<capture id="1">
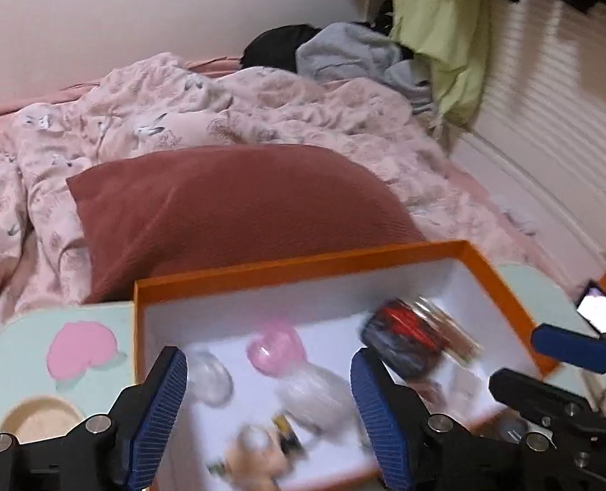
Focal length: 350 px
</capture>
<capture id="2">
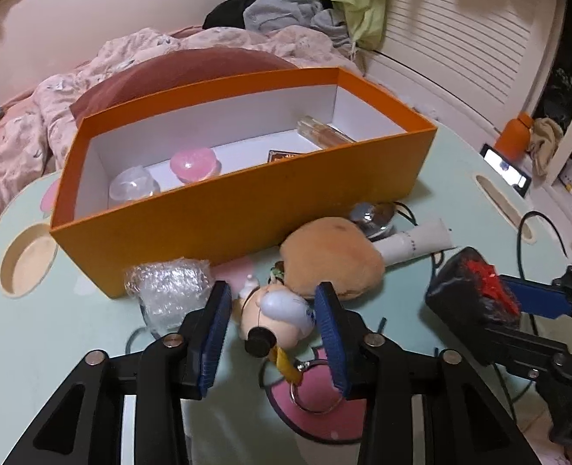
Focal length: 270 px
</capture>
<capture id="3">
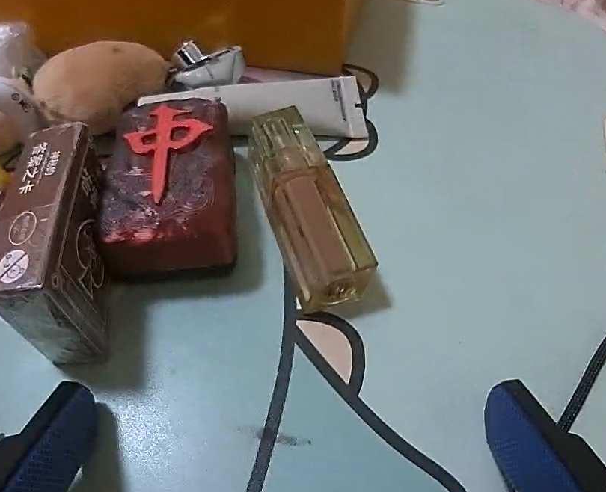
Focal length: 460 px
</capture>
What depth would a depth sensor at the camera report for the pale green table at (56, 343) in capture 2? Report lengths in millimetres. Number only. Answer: 110
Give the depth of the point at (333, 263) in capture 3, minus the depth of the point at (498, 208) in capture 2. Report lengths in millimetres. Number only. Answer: -90
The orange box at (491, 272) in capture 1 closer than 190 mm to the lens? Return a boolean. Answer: false
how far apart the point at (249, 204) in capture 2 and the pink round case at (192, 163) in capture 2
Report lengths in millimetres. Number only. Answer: 105
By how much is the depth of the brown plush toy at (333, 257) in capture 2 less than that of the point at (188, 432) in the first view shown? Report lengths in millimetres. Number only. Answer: 51
